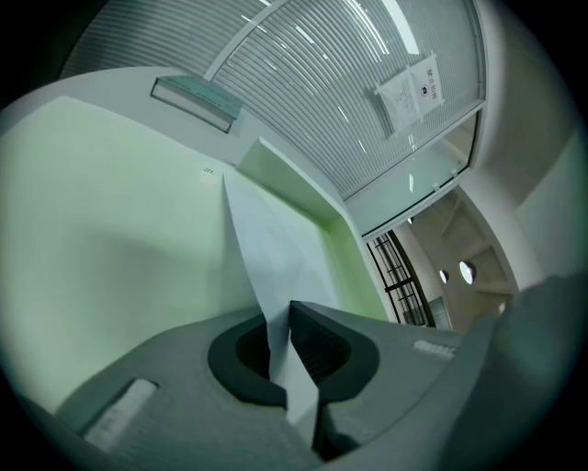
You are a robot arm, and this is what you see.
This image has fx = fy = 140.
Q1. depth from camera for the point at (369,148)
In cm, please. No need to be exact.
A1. 70 centimetres.

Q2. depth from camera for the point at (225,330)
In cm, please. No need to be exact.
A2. 7 centimetres.

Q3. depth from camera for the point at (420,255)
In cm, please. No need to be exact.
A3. 427 centimetres.

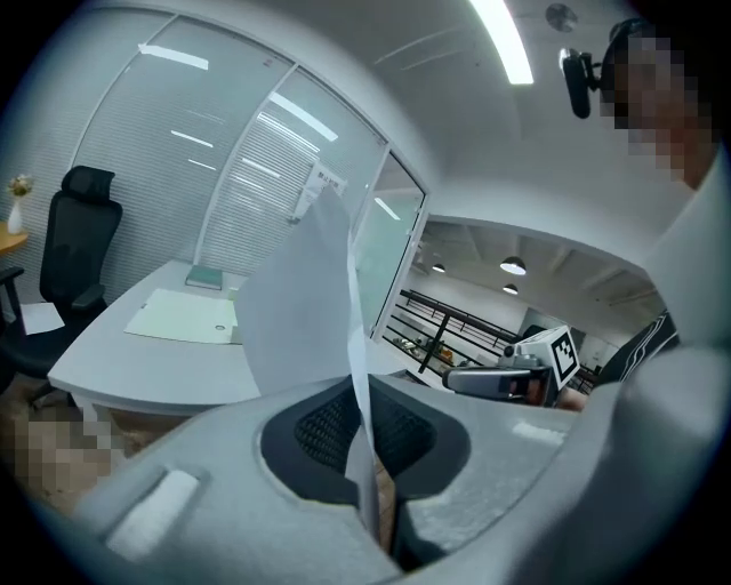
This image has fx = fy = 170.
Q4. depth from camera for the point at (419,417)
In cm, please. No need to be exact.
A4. 6 centimetres.

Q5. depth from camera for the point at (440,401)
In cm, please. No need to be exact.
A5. 7 centimetres.

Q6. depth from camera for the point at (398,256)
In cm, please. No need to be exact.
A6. 218 centimetres.

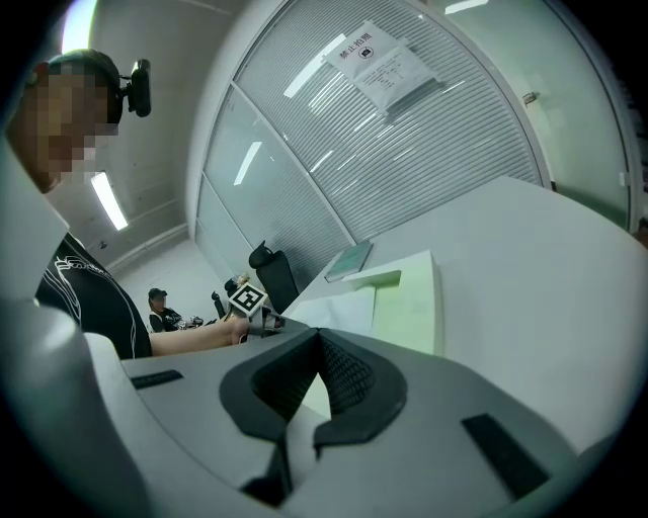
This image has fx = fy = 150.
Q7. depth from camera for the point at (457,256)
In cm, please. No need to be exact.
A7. 29 centimetres.

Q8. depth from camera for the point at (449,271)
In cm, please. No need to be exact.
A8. 27 centimetres.

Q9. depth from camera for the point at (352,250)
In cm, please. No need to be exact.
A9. 76 centimetres.

